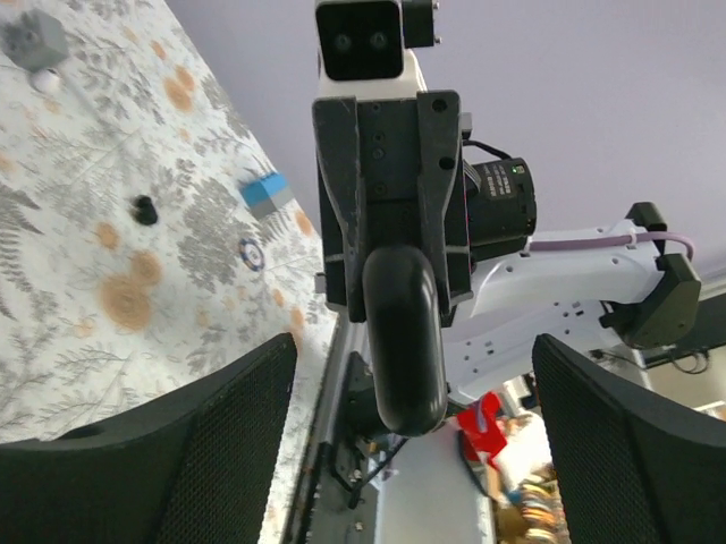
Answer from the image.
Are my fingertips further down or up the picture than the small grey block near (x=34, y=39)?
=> Down.
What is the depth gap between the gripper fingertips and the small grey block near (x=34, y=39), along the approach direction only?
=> 276 mm.
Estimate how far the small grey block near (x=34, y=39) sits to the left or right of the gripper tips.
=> Left 281 mm.
